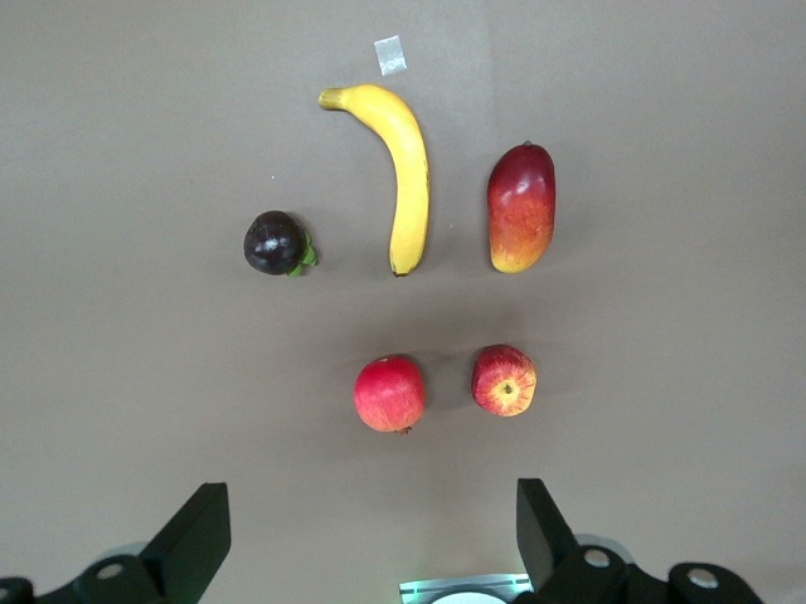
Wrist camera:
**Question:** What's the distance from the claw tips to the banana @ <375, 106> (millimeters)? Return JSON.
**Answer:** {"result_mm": 361}

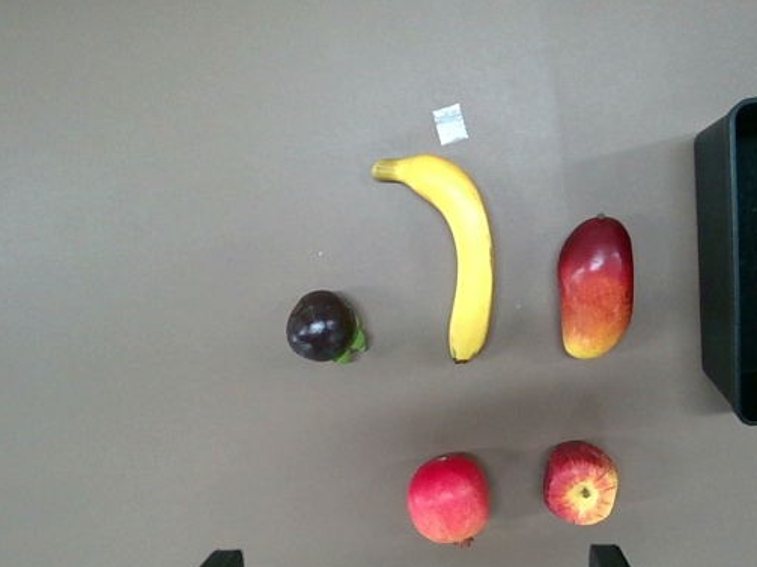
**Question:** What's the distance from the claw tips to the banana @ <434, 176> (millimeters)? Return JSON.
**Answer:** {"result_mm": 371}

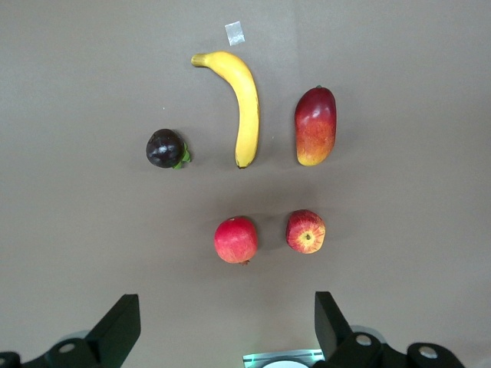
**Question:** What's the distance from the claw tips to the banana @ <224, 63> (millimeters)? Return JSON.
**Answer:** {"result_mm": 362}

